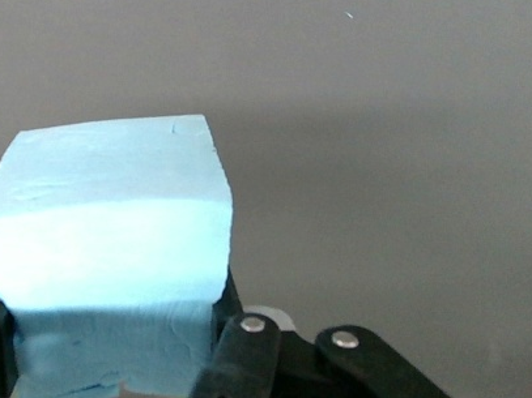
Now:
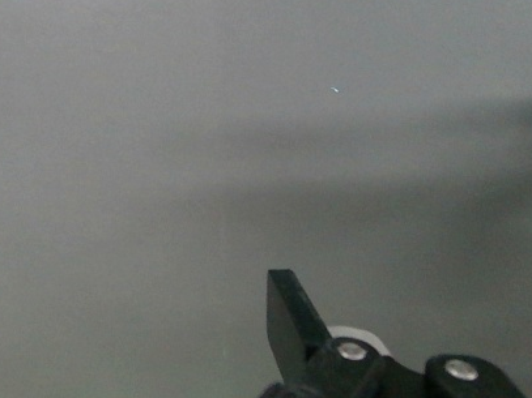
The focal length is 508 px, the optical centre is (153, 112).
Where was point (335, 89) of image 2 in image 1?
[348, 13]
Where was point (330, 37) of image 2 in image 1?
out of view
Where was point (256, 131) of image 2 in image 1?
[263, 54]
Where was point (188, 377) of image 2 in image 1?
hidden
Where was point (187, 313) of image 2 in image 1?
hidden
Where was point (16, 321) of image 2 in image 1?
out of view
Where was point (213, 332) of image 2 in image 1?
hidden
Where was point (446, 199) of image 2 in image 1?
[446, 134]
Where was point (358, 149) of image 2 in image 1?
[366, 79]
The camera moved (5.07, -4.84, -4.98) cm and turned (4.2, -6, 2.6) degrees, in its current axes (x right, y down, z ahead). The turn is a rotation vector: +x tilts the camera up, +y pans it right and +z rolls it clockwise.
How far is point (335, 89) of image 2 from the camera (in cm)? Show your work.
Same point in image 1: (348, 13)
Lens distortion: small
Without the rotation = (348, 13) rotated by (-4.2, 6, -2.6) degrees = (405, 37)
Parallax in x = 405 − 335 = 70 px
Pixels from centre = 405 − 153 = 252 px
Depth = (focal length × move right − pixels from centre × move ahead) ÷ parallax = (508 × 5.07 − 252 × (-4.98)) ÷ 70 = (2575.56 − (-1254.96)) ÷ 70 = 3830.52 ÷ 70 = 54.7 cm
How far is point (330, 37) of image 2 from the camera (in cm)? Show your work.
Same point in image 1: out of view, so can't triangulate
Depth by eye ≈ 53.2 cm
